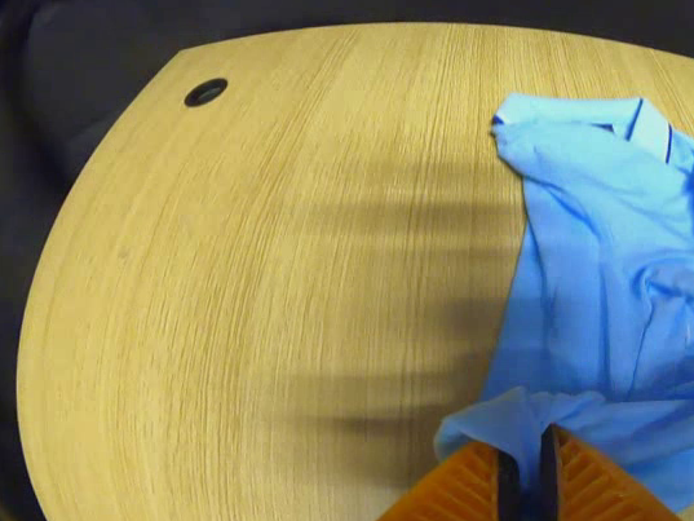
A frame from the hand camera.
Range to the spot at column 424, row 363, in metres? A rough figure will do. 0.26 m
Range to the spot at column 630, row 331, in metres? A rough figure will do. 0.22 m
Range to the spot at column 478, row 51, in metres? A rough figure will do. 0.44 m
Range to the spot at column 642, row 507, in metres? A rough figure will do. 0.07 m
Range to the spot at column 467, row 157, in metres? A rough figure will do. 0.35 m
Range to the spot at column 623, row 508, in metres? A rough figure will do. 0.07 m
